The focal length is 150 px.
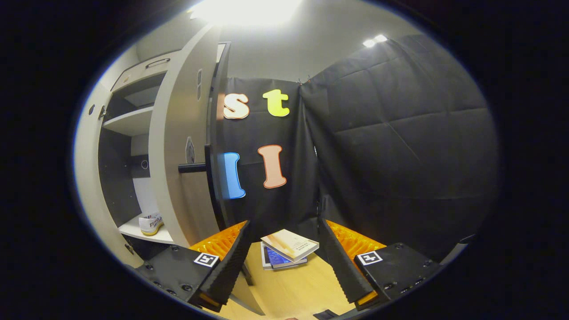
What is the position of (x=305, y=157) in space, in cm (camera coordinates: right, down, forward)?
(14.0, -5.3, 101.3)

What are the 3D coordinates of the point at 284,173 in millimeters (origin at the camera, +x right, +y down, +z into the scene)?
(-7, 77, 962)

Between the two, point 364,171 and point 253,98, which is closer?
point 364,171

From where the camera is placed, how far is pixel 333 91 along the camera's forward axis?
745 millimetres

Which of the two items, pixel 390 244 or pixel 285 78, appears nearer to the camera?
pixel 390 244

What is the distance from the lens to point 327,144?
879mm

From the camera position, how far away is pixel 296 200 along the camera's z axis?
96.7cm

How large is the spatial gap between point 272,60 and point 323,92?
0.766 m

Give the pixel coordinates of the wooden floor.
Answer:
(293, 289)

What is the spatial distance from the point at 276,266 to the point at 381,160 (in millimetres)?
721

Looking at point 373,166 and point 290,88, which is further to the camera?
point 290,88

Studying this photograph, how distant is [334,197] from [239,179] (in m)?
0.637

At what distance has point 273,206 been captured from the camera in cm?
90.4

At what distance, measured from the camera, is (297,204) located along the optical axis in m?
0.964

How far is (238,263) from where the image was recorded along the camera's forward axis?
8.3cm

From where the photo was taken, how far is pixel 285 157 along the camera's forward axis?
0.979 metres

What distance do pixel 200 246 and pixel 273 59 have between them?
1.605 metres

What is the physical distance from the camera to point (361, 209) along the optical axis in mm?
650
